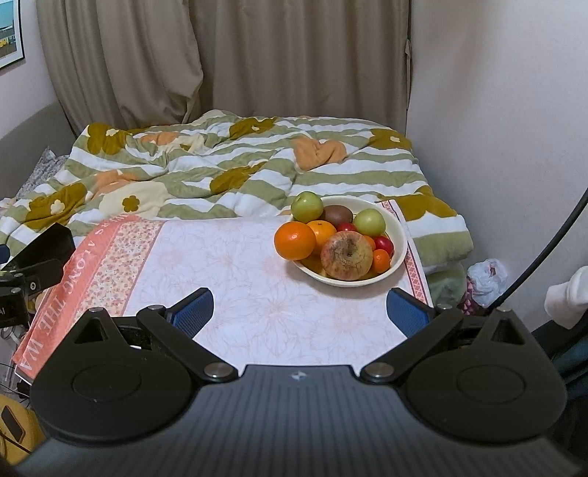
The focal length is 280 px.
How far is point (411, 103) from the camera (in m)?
1.235
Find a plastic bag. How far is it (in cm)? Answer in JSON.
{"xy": [488, 275], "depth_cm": 68.0}
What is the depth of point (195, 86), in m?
1.199
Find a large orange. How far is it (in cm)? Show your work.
Location: (294, 240)
Edge pixels: (273, 241), (316, 241)
Size in pixels = 316 - 273 = 43 px
Physical size: about 5.9 cm
Distance from the camera = focal length * physical size / size in pixels = 280 * 5.9 / 43 = 38.4 cm
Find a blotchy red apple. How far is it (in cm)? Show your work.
Location: (346, 255)
Edge pixels: (320, 256), (372, 256)
Size in pixels = 372 - 320 = 52 px
Physical size: about 7.0 cm
Distance from the camera = focal length * physical size / size in pixels = 280 * 7.0 / 52 = 37.7 cm
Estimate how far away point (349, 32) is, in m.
1.140
